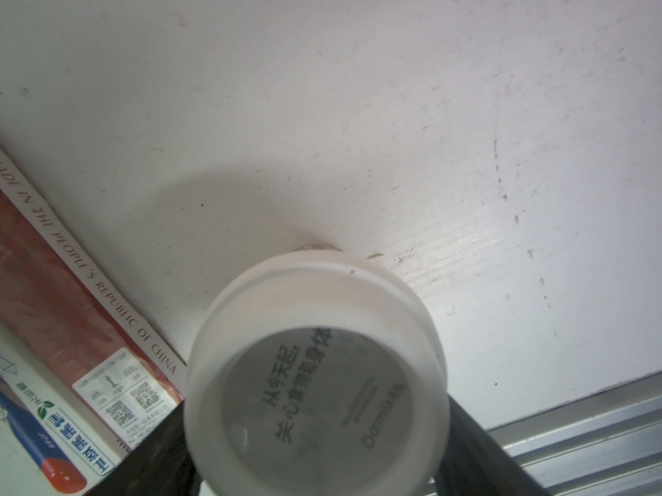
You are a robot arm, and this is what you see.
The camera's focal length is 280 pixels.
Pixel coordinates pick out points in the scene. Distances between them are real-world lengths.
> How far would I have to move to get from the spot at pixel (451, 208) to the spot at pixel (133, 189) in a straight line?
150 mm
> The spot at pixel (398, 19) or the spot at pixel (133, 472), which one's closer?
the spot at pixel (133, 472)
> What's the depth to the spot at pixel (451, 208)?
134 mm
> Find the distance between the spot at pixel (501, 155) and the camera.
129 mm
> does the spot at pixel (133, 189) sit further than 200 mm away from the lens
no
